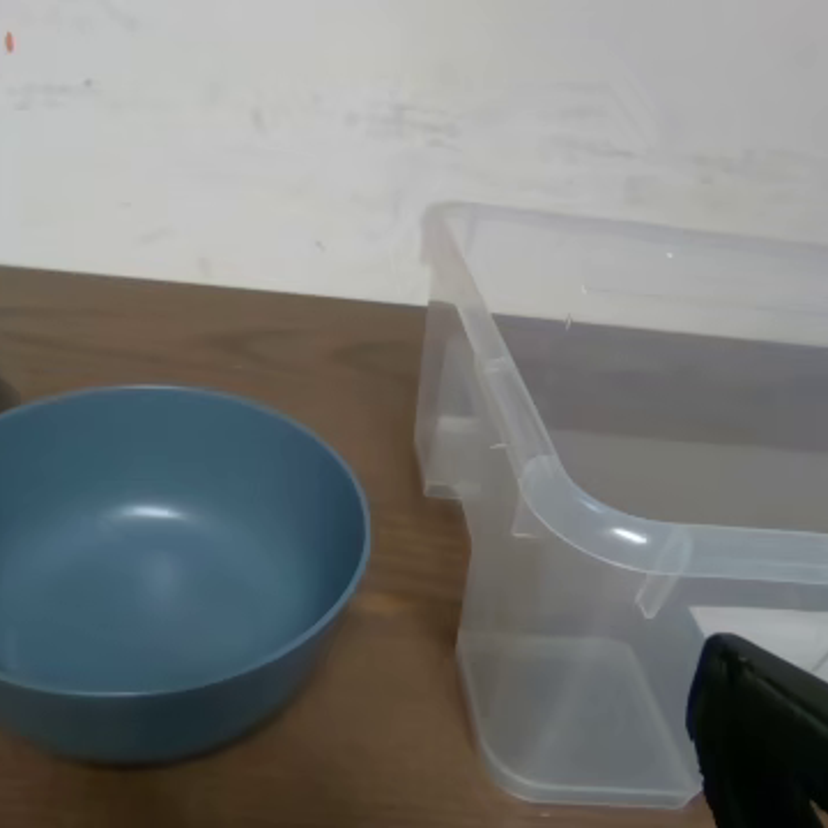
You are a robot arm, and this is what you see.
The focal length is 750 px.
Operator: Lateral offset direction of the blue bowl at (127, 541) relative to the TCP: left or right?
Robot: Left!
Operator: Please tell me the depth of the blue bowl at (127, 541) as seen from the camera. No need to be exact.
Robot: 34 cm or so.
